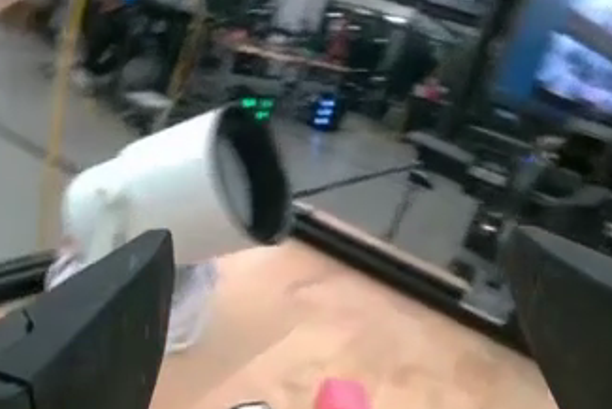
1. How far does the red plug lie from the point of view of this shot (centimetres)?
It's roughly 42.7 cm from the lens.
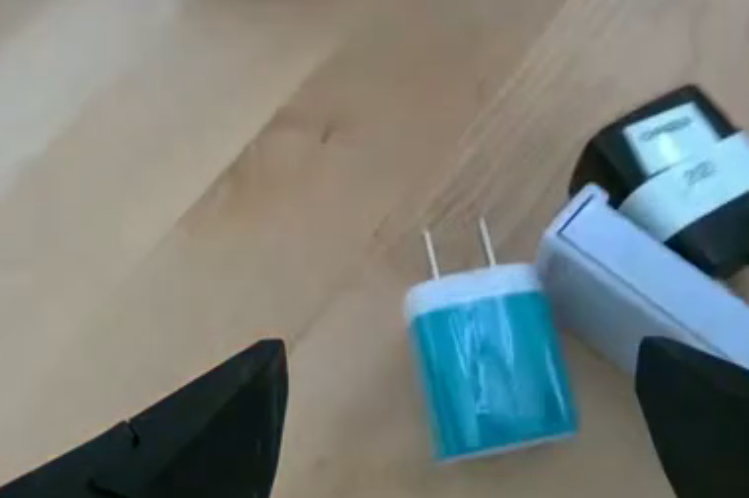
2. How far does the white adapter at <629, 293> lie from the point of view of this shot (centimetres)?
It's roughly 12.7 cm from the lens.
